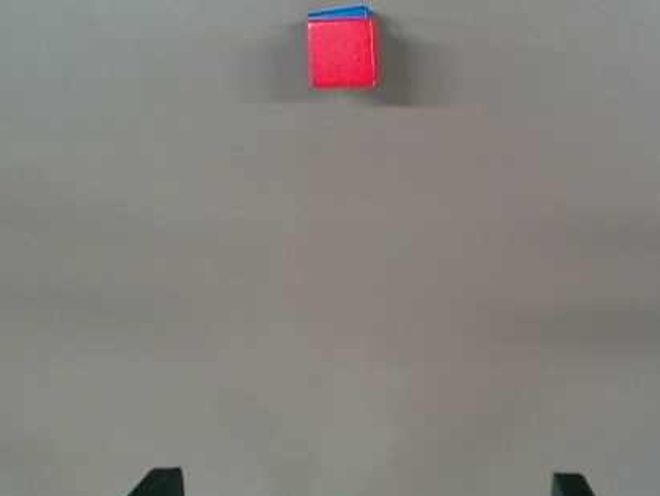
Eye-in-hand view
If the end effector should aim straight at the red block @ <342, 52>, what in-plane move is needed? left 44 millimeters; up 187 millimeters
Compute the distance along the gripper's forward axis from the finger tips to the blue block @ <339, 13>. ~371 millimeters
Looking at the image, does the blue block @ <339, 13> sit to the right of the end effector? no
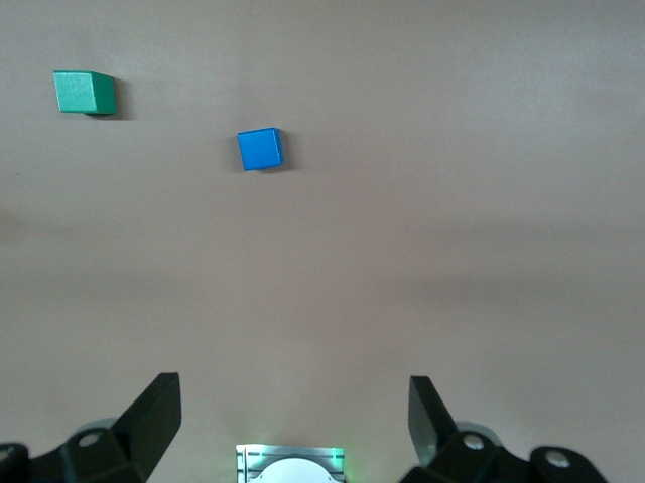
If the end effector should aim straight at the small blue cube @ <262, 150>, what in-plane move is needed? left 68 millimeters; up 140 millimeters
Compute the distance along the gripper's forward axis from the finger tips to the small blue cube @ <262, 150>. ~368 millimeters
